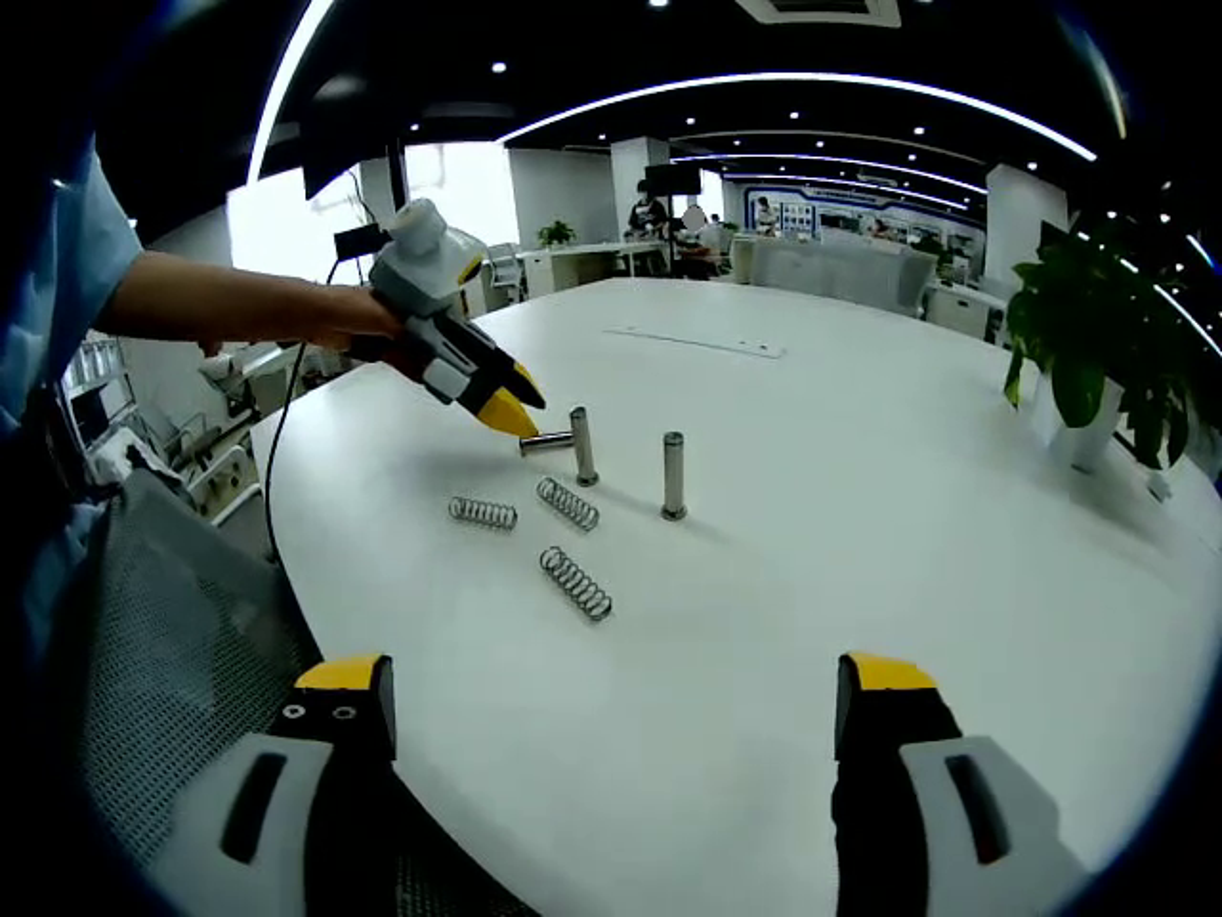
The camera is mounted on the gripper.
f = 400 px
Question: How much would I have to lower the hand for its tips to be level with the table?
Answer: To bring its tips level with the table, the hand must descend 0.052 metres.

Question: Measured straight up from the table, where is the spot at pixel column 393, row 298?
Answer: The spot at pixel column 393, row 298 is 0.155 metres above the table.

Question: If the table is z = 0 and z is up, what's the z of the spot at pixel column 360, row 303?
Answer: Measured up from the table, the spot at pixel column 360, row 303 is at 0.159 metres.

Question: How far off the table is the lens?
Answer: The lens's height over the table is 0.174 metres.

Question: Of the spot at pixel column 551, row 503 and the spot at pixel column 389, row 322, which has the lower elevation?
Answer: Of the spot at pixel column 551, row 503 and the spot at pixel column 389, row 322, the spot at pixel column 551, row 503 is lower.

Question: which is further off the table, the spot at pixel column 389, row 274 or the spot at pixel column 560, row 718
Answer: Of the spot at pixel column 389, row 274 and the spot at pixel column 560, row 718, the spot at pixel column 389, row 274 is higher.

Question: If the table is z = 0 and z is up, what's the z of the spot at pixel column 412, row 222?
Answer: The spot at pixel column 412, row 222 is 0.206 metres above the table.

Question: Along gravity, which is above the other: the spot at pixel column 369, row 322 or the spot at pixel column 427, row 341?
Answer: The one that's higher is the spot at pixel column 369, row 322.

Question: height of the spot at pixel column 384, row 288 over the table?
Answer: The spot at pixel column 384, row 288 is 0.164 metres above the table.

